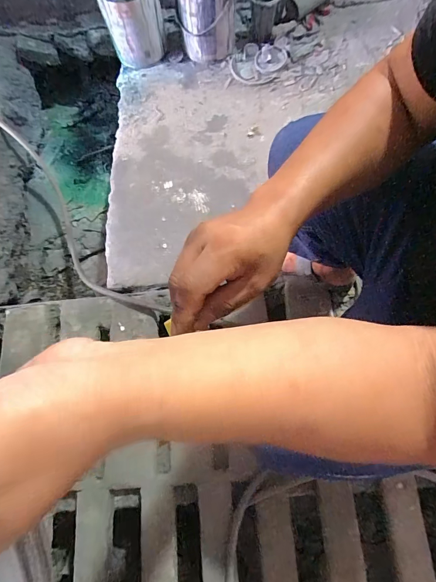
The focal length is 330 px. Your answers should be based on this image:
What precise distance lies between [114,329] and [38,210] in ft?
2.075

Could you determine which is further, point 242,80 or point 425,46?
point 242,80

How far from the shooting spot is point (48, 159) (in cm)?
121.6

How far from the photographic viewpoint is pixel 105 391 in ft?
0.480

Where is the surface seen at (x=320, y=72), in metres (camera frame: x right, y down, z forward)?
(0.315, -0.674, 0.992)

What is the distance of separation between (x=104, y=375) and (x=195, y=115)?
3.270 feet

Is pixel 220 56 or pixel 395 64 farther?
pixel 220 56

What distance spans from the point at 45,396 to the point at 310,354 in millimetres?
141

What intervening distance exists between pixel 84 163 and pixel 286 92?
0.751 meters

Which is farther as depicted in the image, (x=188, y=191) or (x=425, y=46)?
(x=188, y=191)

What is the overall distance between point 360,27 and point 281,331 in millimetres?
1289

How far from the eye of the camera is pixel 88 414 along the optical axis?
139 mm

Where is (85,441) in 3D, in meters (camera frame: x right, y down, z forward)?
(-0.053, 0.061, 0.138)

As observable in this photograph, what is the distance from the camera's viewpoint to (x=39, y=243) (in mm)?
1161

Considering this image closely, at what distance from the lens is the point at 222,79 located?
3.313ft

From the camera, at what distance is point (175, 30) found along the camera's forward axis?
3.437 ft

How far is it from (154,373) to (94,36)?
136.3cm

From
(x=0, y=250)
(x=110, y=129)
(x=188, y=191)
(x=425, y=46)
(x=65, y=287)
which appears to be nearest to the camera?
(x=425, y=46)

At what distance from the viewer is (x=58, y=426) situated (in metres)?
0.132

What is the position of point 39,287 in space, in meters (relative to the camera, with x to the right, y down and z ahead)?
(-0.584, -0.013, 1.108)

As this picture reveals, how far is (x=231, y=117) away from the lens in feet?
3.179

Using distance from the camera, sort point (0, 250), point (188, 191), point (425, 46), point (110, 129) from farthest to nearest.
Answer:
point (110, 129)
point (0, 250)
point (188, 191)
point (425, 46)

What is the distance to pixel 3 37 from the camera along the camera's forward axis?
3.765 feet
